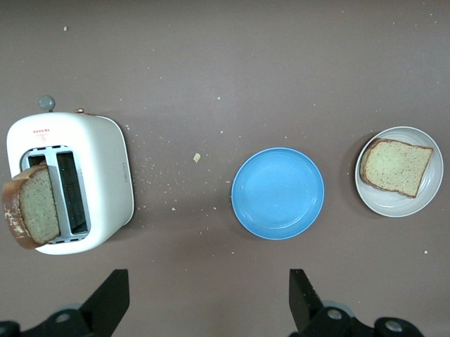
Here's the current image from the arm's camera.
<question>Which is narrower when measured in real life, the blue plate @ (277, 189) or the bread slice @ (27, 196)?</question>
<answer>bread slice</answer>
<question>To reach the blue plate @ (277, 189), does the toaster @ (81, 147) need to go left or right, judging by the image?</question>
<answer>right</answer>
<question>As the camera sees it, how much left or right, up or down, and forward or back does the bread slice @ (27, 196) need to travel to get to the toaster @ (81, 147)? (Unit: mm) Count right and down and forward as positive.</question>
<answer>(+45, -70, +53)</answer>
<question>in terms of distance from the camera, is the blue plate @ (277, 189) farther or closer than the bread slice @ (27, 196)?</question>
<answer>farther</answer>
